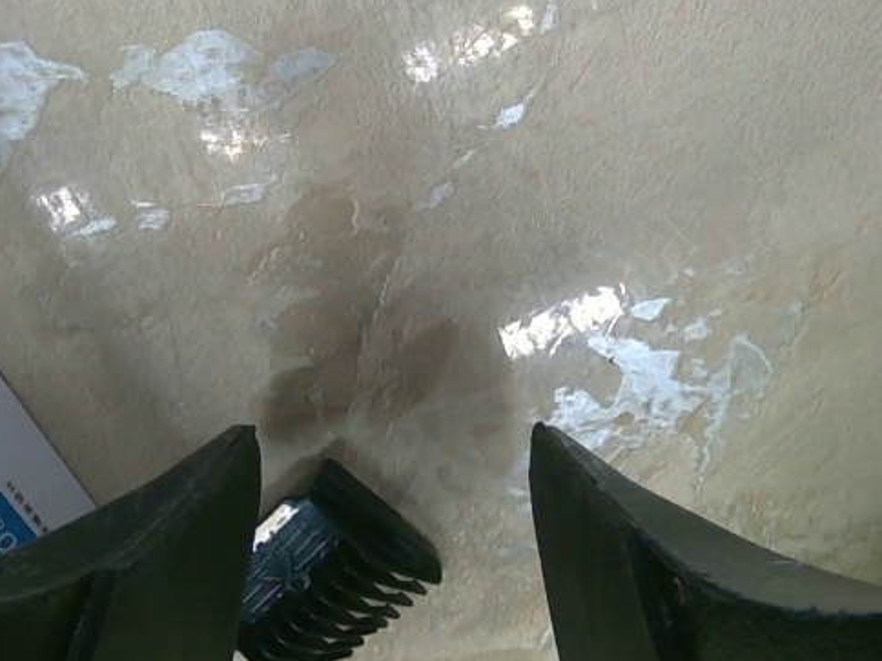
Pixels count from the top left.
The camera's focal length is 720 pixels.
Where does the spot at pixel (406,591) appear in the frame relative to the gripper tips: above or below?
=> below
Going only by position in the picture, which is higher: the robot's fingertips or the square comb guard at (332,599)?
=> the robot's fingertips
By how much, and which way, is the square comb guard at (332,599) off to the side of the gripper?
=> left: 1.4 cm
